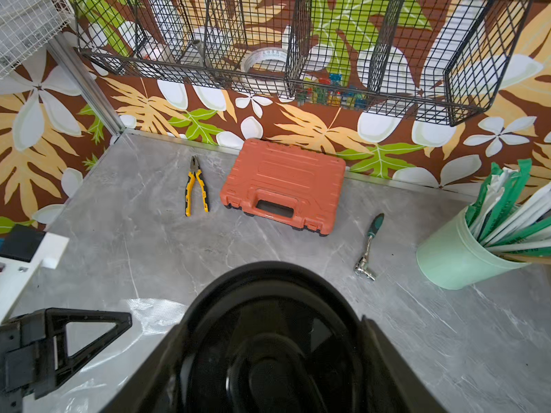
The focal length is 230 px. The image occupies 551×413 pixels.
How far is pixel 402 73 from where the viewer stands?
42.5 cm

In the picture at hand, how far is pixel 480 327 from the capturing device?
45.4 cm

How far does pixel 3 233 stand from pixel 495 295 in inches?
42.66

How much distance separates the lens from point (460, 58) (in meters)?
0.377

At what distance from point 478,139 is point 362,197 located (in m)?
0.241

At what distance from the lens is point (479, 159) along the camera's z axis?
525mm

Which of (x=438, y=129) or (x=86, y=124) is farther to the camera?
(x=86, y=124)

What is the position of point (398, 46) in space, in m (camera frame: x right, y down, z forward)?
(0.201, -0.245, 0.394)

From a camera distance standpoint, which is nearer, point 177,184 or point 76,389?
point 76,389

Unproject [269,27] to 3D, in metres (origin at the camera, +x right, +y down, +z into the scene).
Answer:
(-0.012, -0.297, 0.412)

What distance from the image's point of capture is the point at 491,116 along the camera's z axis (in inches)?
17.59

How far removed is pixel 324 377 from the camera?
0.087 m

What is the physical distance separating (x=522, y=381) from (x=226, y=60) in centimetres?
76.2

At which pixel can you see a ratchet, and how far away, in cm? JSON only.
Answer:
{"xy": [368, 246], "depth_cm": 51.0}

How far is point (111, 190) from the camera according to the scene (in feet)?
2.000

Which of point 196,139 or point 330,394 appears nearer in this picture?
point 330,394

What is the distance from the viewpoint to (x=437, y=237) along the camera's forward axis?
0.459 meters

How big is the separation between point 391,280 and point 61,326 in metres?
0.527
